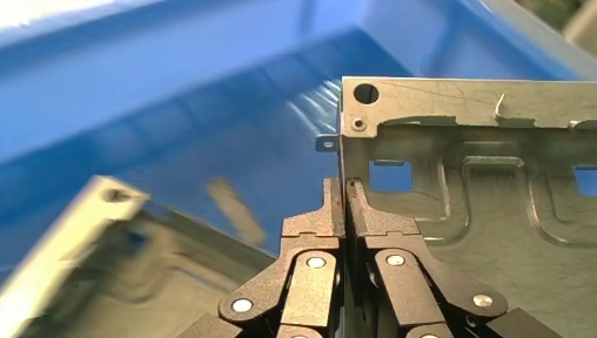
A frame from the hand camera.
**Please report the distance between the lens and the spot at pixel (304, 299). Use centimetres.**
10.0 cm

**Tell me: the spot at pixel (536, 270) or the spot at pixel (307, 28), which is nearer the camera?**
the spot at pixel (536, 270)

**How far into the scene is the spot at pixel (351, 66), counting from the camera in centimetres?**
34.0 cm

**Given the spot at pixel (389, 302) and the spot at pixel (58, 200), return the one closer to the camera.**
the spot at pixel (389, 302)

**What is the distance between the camera and the spot at pixel (517, 92) in centimetres?**
17.7 cm

